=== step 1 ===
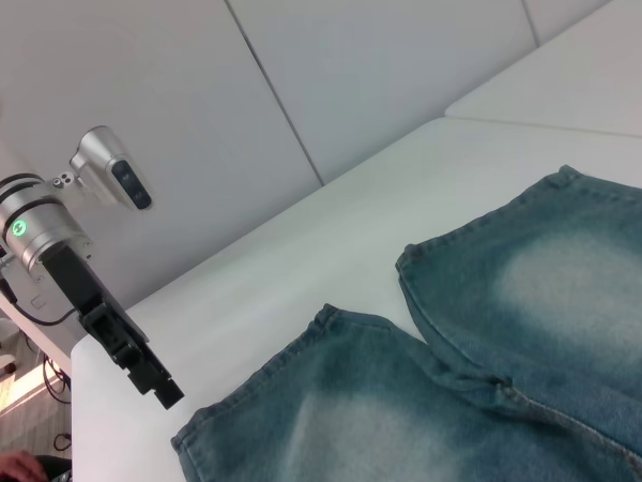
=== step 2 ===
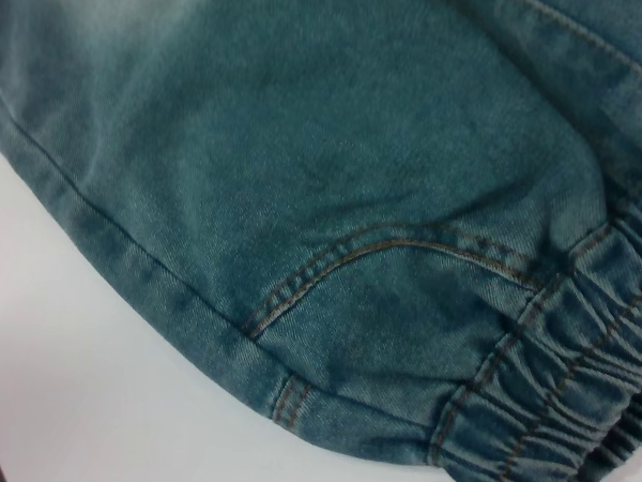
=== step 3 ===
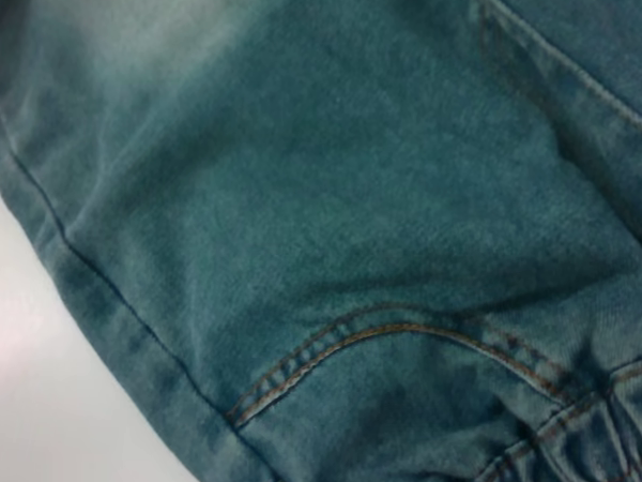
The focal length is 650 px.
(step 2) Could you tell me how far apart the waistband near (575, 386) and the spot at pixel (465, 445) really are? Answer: 43 millimeters
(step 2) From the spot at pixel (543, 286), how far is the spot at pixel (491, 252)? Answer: 22 millimeters
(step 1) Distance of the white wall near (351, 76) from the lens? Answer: 888 millimeters
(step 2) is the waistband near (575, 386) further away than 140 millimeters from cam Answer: yes
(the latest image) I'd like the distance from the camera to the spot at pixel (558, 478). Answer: 204 millimeters
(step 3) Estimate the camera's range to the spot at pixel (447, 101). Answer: 247 millimeters
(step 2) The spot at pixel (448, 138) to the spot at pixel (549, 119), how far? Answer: 38 millimeters
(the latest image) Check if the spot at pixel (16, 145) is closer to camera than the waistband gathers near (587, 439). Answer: no
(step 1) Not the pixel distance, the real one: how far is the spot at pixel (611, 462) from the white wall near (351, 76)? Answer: 665 millimeters
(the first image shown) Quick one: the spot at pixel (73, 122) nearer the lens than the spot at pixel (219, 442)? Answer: no
